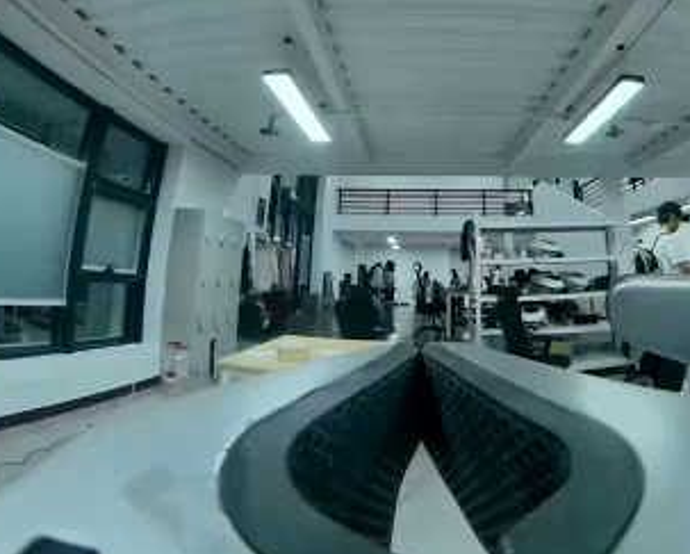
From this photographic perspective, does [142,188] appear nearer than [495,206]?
Yes

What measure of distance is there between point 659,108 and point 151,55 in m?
4.680

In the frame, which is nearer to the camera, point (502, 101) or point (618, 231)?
point (502, 101)

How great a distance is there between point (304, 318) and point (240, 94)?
4.153 meters

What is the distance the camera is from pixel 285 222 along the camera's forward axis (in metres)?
6.056

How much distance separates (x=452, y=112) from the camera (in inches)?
112.48

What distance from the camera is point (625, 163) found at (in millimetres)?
3541

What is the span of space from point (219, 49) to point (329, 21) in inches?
37.52

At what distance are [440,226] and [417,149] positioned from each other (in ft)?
6.623

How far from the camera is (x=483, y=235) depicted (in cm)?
413.2

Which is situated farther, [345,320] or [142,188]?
[142,188]

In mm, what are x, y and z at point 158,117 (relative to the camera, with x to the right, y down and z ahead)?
(-1869, -1417, 2990)

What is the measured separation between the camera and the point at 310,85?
8.790 ft

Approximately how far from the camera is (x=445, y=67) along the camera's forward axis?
218.6cm

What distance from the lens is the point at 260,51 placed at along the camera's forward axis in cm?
222.5

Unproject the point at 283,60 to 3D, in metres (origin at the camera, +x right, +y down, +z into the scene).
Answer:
(-0.537, -1.617, 2.322)

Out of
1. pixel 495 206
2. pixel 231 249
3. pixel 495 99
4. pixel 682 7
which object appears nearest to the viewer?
pixel 682 7

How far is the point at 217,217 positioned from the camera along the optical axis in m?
3.699

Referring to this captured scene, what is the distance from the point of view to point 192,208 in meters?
3.517

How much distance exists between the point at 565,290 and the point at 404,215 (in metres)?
3.028

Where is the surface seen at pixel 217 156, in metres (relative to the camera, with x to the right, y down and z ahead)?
(-1.660, -1.447, 4.171)

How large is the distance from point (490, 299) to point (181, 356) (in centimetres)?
312.9

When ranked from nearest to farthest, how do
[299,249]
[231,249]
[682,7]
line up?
[682,7] → [231,249] → [299,249]
